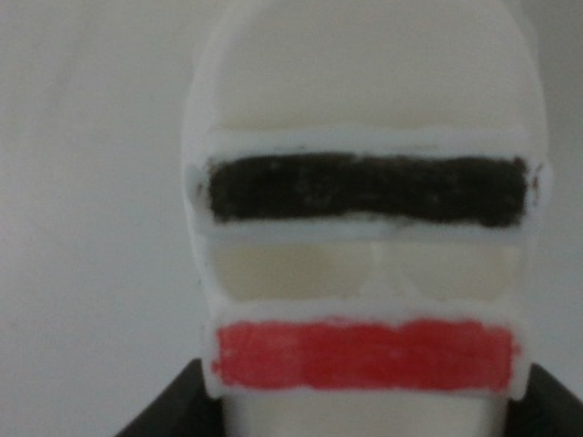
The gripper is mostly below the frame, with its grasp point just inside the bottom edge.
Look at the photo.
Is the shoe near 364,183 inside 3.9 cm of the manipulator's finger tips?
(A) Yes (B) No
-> (B) No
